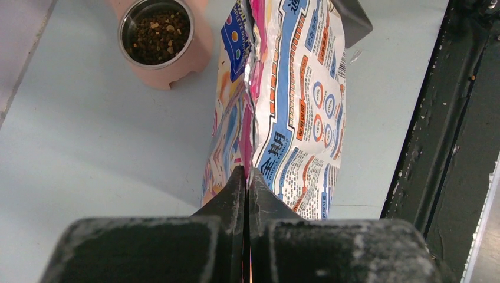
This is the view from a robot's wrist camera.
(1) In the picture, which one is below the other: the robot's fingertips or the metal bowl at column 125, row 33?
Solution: the robot's fingertips
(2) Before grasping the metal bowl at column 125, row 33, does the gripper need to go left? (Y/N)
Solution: Y
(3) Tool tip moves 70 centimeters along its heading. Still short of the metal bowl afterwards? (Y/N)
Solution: N
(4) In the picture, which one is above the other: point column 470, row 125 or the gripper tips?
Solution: point column 470, row 125
